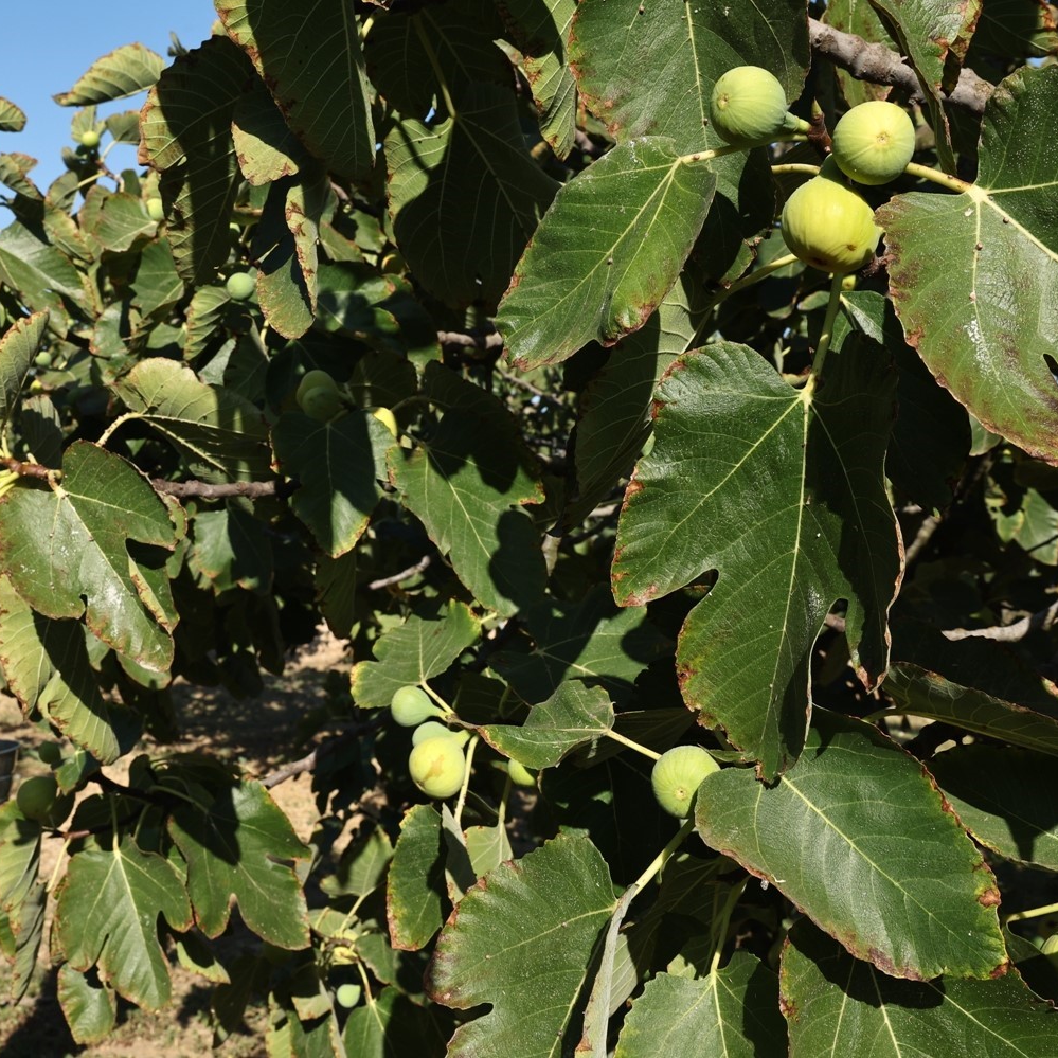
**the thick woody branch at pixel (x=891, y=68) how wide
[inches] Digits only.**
0.9

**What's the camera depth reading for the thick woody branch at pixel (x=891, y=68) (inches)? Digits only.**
35.1

